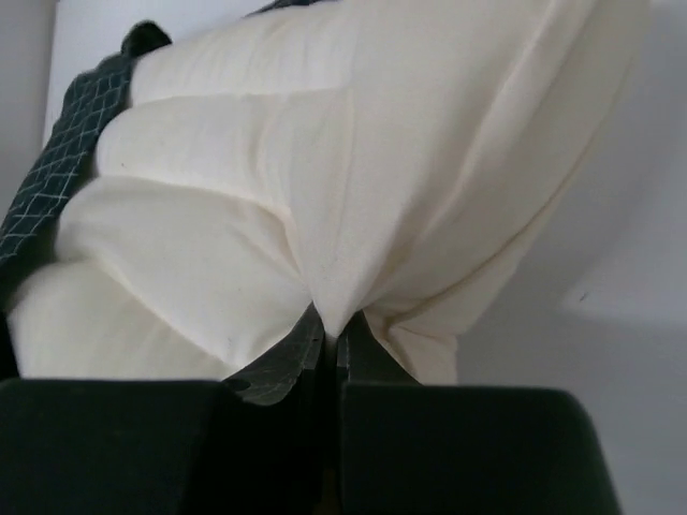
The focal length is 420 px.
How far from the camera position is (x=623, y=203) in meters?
0.204

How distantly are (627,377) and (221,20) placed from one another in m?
0.417

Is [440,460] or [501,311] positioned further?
[501,311]

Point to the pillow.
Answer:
[322, 161]

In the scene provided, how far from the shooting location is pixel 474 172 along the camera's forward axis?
151mm

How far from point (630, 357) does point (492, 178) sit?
12.3 centimetres

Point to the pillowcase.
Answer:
[64, 161]

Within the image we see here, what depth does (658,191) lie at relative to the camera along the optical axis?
197 millimetres

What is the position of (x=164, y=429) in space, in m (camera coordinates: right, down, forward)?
(-0.014, 0.013, 0.032)

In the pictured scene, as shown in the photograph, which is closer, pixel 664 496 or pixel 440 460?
pixel 440 460

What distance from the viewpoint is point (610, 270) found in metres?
0.206

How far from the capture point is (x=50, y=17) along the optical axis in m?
0.646

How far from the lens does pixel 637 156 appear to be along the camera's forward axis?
202 mm

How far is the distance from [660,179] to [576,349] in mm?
90

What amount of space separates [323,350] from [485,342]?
0.162 meters

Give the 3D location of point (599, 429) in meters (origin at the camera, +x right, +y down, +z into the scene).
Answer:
(0.122, 0.086, 0.205)

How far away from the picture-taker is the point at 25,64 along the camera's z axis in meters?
0.628

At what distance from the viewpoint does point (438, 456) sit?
0.031 meters

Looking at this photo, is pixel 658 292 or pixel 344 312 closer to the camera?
pixel 344 312
